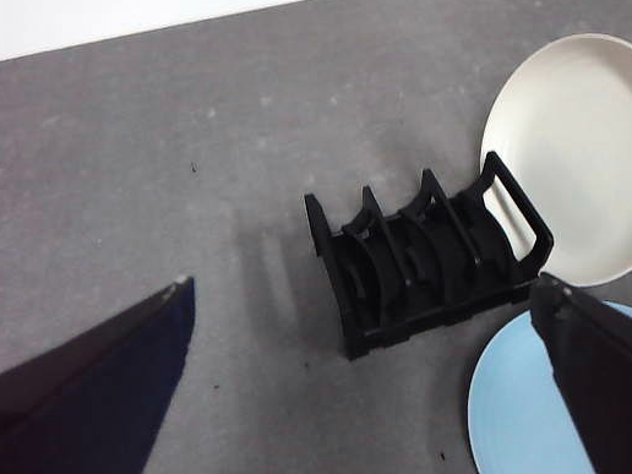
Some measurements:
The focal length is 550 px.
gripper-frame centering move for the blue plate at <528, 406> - Right by 12 cm, down by 24 cm
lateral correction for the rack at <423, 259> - Right
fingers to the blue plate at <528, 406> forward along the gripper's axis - 22 cm
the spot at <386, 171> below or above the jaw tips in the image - Above
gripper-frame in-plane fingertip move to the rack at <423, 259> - Right by 5 cm, down by 17 cm
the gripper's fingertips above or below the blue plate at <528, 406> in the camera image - Above
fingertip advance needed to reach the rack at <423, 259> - 33 cm
